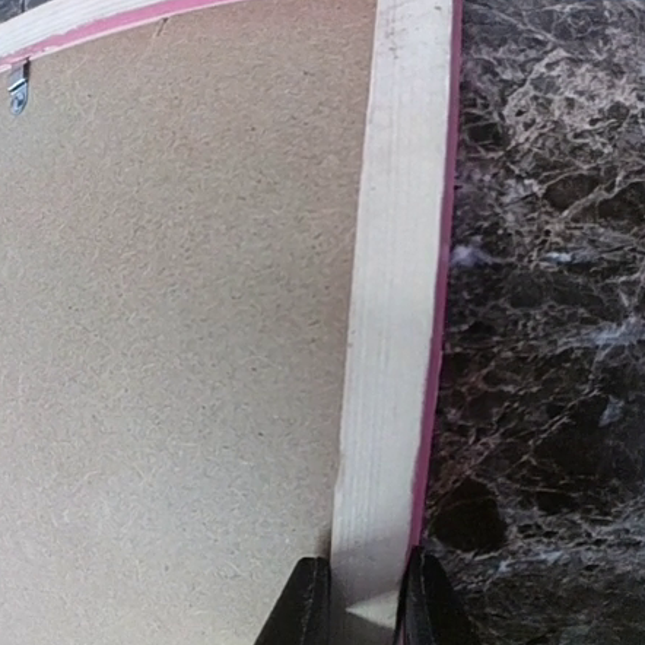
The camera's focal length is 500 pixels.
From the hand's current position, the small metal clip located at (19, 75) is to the left.
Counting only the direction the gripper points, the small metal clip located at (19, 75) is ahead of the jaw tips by 75 millimeters.
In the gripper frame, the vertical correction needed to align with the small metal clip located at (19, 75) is 107 millimeters up.
